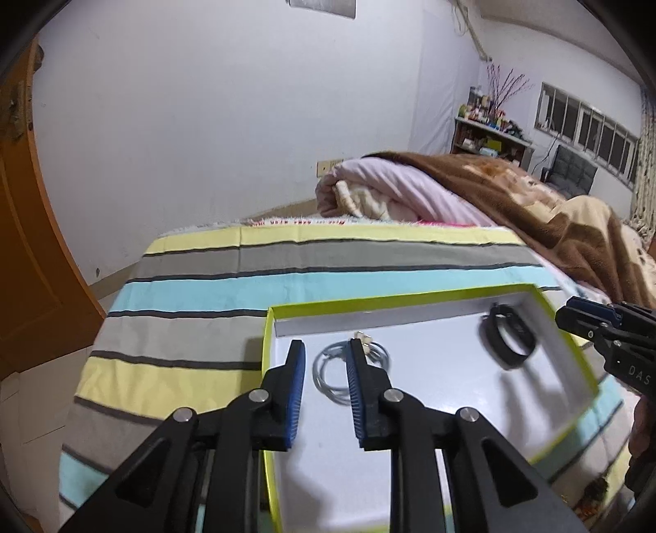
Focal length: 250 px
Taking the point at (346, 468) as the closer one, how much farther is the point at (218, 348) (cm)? 6.2 centimetres more distance.
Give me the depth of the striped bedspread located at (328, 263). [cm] Depth: 26.6 centimetres.
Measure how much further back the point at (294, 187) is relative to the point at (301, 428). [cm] The point at (294, 187) sits 112.4 centimetres further back.
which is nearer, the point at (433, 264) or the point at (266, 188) That's the point at (433, 264).
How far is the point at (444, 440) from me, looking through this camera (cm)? It's about 6.2 centimetres away.
